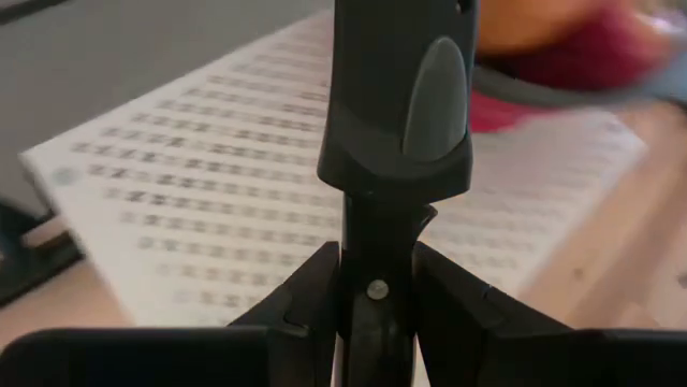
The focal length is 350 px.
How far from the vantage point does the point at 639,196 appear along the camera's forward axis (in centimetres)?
40.2

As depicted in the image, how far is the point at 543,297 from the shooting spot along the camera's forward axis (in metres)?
0.338

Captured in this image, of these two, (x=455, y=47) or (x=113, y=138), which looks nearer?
(x=455, y=47)

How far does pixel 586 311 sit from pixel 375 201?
1.189 feet

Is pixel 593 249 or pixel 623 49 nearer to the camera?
pixel 623 49

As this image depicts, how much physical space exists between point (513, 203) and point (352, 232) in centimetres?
16.0

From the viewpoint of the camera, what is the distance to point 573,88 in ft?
0.462

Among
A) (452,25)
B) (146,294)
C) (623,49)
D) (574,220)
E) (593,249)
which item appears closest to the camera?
(452,25)

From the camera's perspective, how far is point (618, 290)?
1.160 feet

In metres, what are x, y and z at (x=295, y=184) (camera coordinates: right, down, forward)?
(-0.028, -0.007, 0.192)

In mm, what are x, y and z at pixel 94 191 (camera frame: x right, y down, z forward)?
(-126, -3, 173)

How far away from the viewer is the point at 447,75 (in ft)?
0.255

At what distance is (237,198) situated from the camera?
18.4cm

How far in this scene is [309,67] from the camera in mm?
222

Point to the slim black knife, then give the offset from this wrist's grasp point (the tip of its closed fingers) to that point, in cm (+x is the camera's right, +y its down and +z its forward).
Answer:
(396, 97), offset (0.1, -4.1, -3.1)

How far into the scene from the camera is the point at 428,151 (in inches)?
3.18

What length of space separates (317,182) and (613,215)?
0.372 meters

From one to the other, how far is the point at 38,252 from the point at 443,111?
330 millimetres
